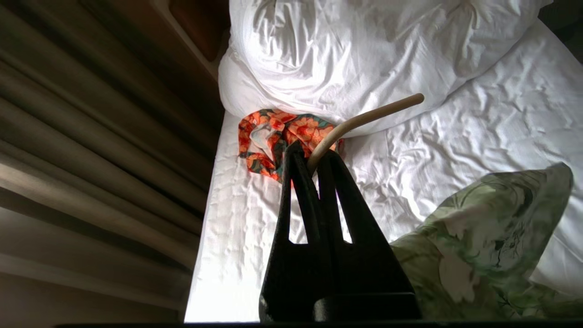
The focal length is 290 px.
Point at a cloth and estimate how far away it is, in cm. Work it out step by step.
Location: (272, 128)
Opposite edges: (248, 169), (295, 114)
Size in the image = √((295 - 248)² + (169 - 114)²) = 72 px
Physical size ≈ 26.2 cm
Depth = focal length × physical size / size in the image = 290 × 26.2 / 72 = 105.5 cm
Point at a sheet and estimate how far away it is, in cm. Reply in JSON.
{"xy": [504, 126], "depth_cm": 70.4}
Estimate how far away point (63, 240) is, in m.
1.305
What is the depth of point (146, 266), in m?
1.574
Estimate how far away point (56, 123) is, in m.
1.265
